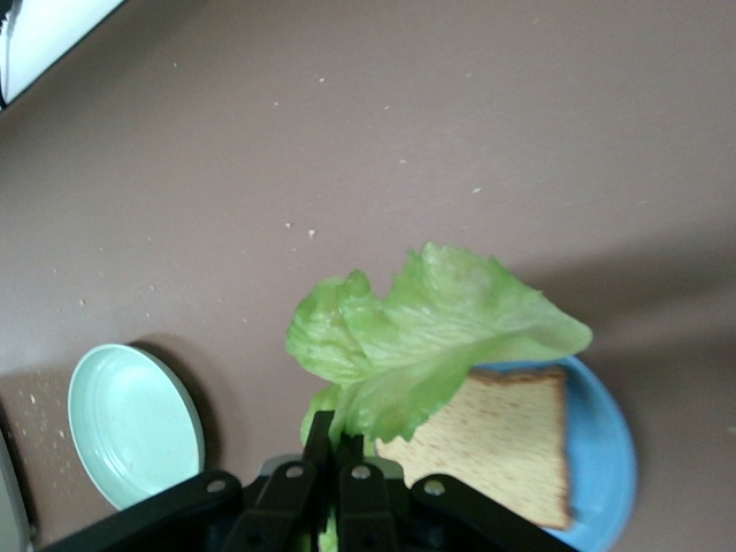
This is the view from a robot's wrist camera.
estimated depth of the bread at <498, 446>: 32.0 cm.
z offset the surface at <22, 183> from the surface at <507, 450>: 22.0 cm.
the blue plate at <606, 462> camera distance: 29.5 cm.
